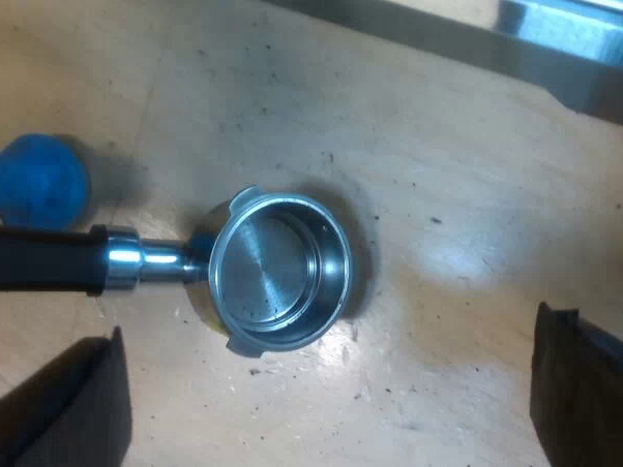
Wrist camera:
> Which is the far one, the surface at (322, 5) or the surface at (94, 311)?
The surface at (94, 311)
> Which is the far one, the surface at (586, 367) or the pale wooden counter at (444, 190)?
The pale wooden counter at (444, 190)
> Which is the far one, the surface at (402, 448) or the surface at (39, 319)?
The surface at (39, 319)
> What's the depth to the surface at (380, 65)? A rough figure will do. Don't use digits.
Twenty-six centimetres
